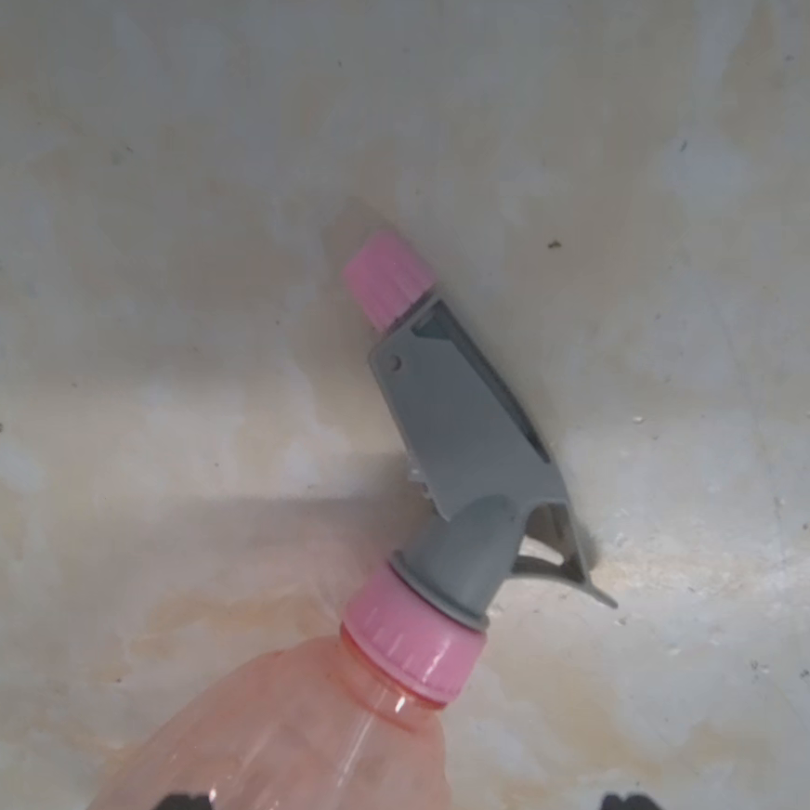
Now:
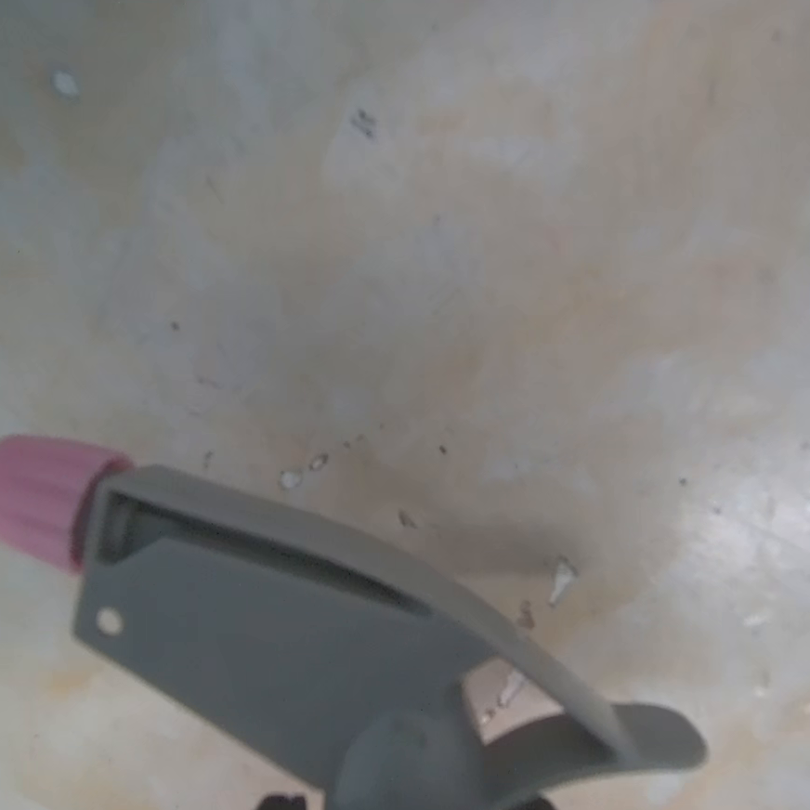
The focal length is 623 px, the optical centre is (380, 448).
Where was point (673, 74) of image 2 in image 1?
out of view
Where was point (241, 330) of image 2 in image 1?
out of view
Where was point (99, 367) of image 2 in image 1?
out of view
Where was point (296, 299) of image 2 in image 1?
out of view
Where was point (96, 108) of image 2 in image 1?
out of view
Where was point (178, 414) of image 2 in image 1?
out of view
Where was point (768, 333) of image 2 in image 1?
out of view
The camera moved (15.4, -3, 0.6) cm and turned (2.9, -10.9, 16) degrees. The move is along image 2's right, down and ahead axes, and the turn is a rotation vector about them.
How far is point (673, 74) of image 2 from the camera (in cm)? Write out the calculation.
Match in image 1: out of view, so can't triangulate
Depth by eye: about 7.5 cm
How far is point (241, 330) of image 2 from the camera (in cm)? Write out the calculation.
Match in image 1: out of view, so can't triangulate
Depth by eye: about 9.7 cm
